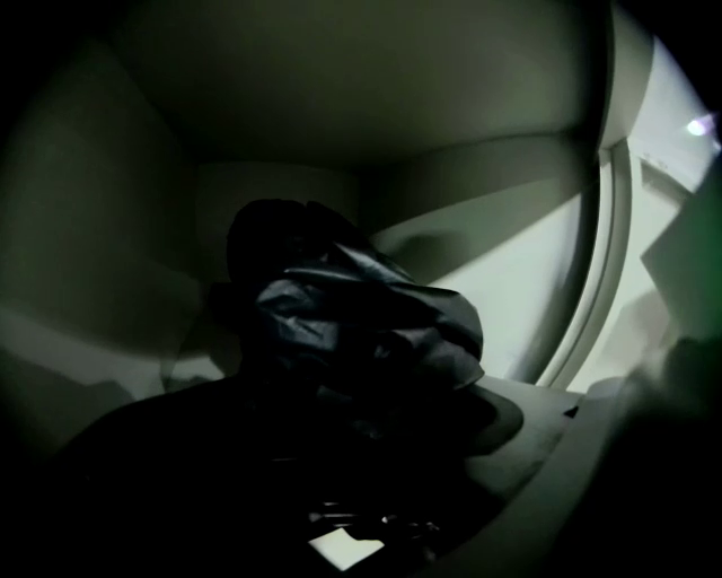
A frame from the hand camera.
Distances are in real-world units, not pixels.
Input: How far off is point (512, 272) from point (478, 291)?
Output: Somewhere around 4.9 centimeters.
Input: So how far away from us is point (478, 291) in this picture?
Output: I'd say 19.1 centimeters.
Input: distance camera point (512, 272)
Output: Depth: 15.0 centimeters.
